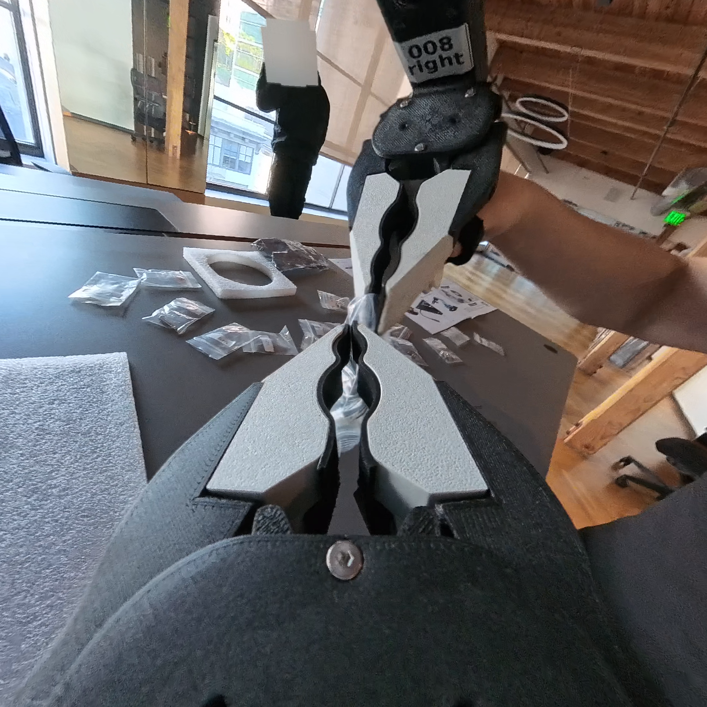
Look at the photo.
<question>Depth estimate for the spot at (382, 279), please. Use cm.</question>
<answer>17.6 centimeters.</answer>
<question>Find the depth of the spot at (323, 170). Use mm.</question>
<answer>4292 millimeters.</answer>
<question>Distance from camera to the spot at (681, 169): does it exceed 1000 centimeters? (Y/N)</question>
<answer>N.</answer>
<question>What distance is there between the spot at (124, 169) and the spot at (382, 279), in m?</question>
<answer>3.069 meters.</answer>
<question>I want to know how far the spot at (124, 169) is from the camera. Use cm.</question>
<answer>227.6 centimeters.</answer>
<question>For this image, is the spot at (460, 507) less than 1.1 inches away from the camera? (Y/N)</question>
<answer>N.</answer>
